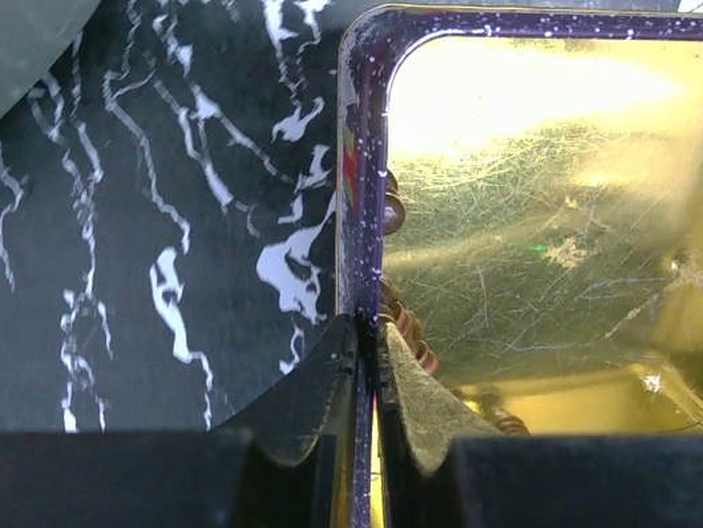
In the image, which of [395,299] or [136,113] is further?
[136,113]

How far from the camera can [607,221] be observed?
189 mm

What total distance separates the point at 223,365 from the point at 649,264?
0.180 meters

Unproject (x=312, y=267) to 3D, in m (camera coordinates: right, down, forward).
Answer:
(-0.016, 0.002, 0.244)

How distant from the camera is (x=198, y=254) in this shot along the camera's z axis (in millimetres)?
242

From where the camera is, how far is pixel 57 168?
0.752 ft

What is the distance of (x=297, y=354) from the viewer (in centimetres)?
25.8

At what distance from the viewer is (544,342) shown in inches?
8.17

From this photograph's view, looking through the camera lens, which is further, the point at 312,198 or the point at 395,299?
the point at 312,198

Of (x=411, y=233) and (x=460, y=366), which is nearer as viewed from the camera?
(x=411, y=233)

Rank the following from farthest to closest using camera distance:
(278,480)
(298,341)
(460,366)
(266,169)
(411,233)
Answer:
(298,341) > (266,169) > (460,366) > (411,233) > (278,480)

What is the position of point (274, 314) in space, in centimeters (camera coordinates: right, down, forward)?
(-3.3, 2.2, 25.1)

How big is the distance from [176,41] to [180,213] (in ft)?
0.215

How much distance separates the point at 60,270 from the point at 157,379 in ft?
0.206

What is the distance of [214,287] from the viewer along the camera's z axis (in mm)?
247

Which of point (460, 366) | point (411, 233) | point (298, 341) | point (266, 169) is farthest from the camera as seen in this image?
point (298, 341)

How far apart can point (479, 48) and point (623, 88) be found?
5.0cm

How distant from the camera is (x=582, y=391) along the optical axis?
0.217m

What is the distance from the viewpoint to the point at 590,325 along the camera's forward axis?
20.8 cm

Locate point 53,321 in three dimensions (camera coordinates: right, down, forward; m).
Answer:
(-0.128, 0.025, 0.252)

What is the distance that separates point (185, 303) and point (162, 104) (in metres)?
0.083

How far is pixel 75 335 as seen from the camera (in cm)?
25.4

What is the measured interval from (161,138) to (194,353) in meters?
0.094
